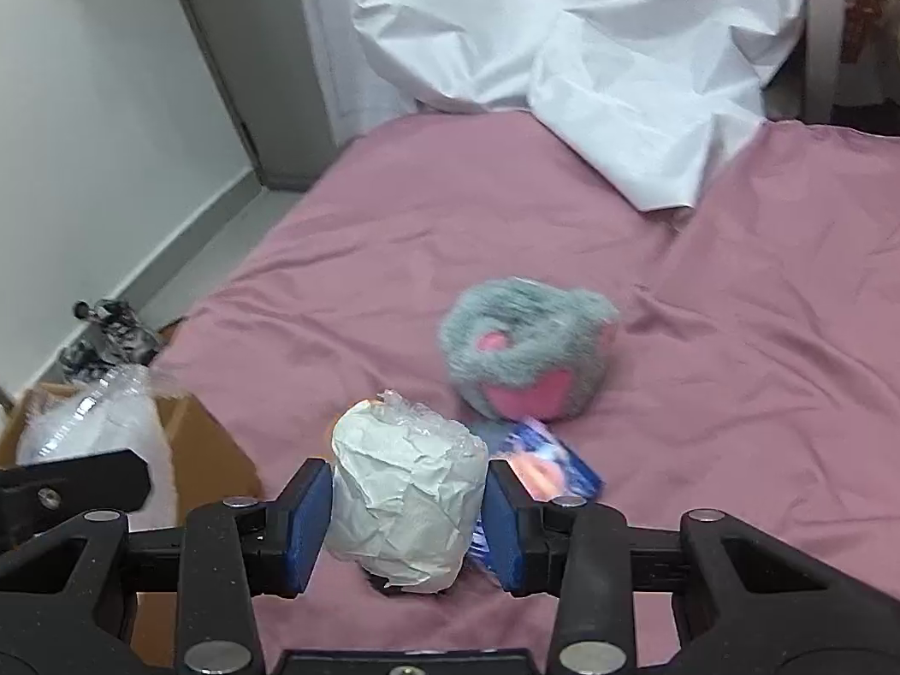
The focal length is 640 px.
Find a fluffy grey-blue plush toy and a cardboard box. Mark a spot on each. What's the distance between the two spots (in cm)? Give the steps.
Fluffy grey-blue plush toy: at (524, 348), depth: about 31.7 cm
Cardboard box: at (210, 464), depth: about 32.1 cm
Gap in the image plane: about 17.4 cm
Depth gap = 32.1 - 31.7 = 0.4 cm
Total distance = sqrt(gap in the image plane^2 + depth gap^2) = sqrt(17.4^2 + 0.4^2) = 17.4 cm
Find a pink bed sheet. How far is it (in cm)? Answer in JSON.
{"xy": [848, 345], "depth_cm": 30.5}
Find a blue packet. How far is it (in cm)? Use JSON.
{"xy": [543, 460], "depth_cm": 29.5}
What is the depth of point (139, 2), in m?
1.302
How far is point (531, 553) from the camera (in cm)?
9.1
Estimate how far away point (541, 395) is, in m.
0.328
